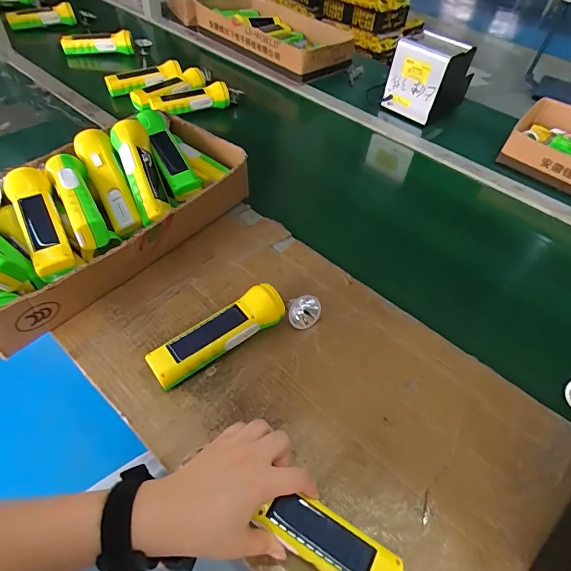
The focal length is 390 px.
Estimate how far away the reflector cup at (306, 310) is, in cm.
49.3
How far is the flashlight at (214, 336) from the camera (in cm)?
45.5
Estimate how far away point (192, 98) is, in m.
0.813
